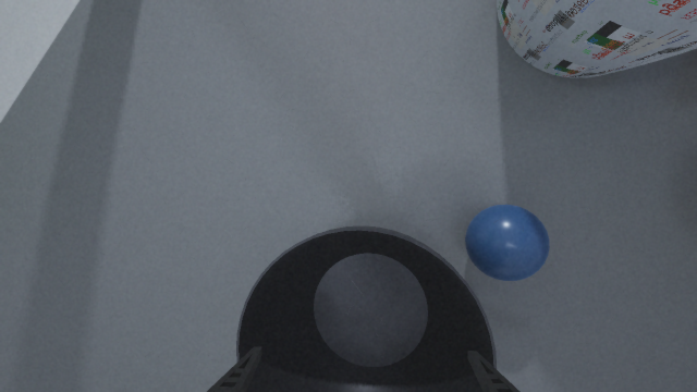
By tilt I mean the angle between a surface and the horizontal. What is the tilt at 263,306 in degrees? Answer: 80 degrees
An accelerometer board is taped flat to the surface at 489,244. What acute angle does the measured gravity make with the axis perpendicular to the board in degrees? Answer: 39 degrees
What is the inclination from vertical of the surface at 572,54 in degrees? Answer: 9 degrees
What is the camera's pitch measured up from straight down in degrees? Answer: 8 degrees
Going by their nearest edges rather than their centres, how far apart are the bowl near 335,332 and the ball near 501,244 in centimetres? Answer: 2.1 centimeters
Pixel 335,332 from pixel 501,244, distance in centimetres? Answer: 16.0 centimeters
